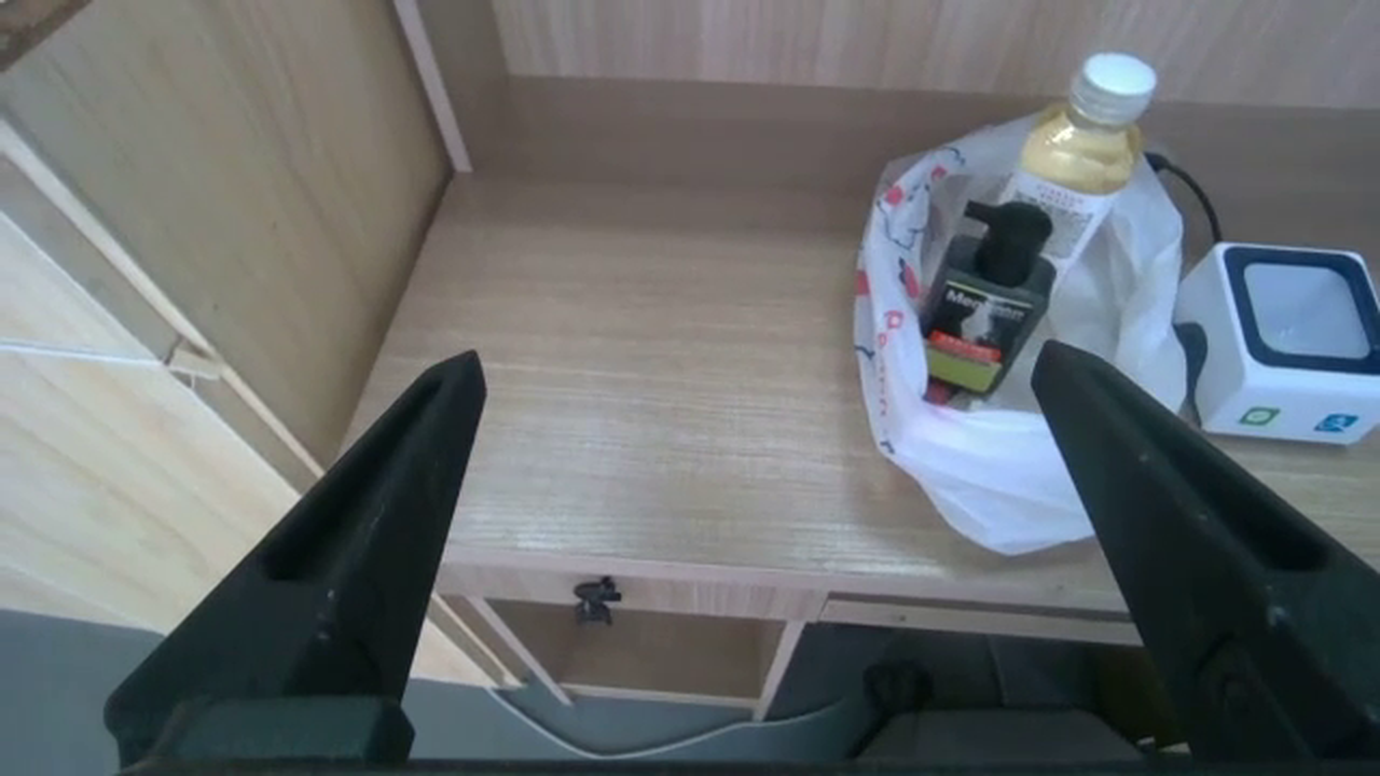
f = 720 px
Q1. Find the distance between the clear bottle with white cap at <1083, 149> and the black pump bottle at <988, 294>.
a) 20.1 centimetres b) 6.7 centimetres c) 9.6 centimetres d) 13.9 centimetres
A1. c)

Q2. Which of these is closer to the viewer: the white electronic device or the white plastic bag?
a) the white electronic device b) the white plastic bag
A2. b)

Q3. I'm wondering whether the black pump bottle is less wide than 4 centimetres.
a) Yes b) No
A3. b)

